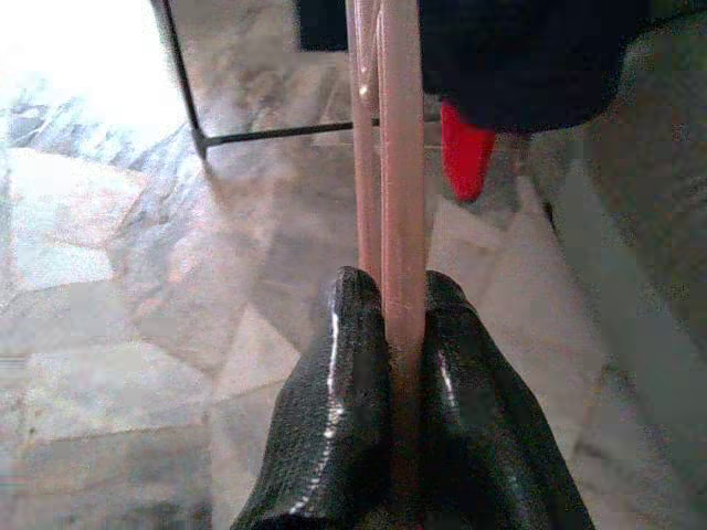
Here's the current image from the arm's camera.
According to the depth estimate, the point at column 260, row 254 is 85 centimetres from the camera.
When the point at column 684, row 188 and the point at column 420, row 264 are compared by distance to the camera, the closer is the point at column 420, row 264.
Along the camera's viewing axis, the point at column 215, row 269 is 83 centimetres out.
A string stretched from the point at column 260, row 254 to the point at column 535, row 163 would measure 58 centimetres.
